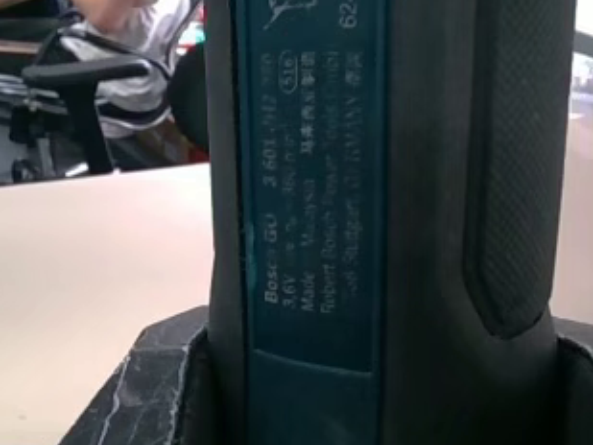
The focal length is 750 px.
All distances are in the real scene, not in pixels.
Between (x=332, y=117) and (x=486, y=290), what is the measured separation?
21mm

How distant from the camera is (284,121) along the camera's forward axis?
0.066 meters

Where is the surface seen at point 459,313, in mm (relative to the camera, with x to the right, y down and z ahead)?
(15, 8, 67)

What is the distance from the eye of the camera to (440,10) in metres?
0.061

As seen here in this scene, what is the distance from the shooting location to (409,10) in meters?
0.061

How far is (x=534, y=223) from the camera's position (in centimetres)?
6.8

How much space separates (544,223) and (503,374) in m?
0.015

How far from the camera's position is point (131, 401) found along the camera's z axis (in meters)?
0.071

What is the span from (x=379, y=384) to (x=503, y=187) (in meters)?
0.021

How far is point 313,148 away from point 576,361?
1.44 inches

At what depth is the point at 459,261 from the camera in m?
0.066

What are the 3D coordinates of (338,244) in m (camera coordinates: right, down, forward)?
(0.004, 0.002, 0.066)

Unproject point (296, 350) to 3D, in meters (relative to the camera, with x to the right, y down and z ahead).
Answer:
(0.000, 0.012, 0.070)

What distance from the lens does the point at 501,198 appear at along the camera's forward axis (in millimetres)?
66

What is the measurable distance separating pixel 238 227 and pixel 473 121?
23mm

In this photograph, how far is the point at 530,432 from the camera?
0.077 m

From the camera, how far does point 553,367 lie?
0.079 m
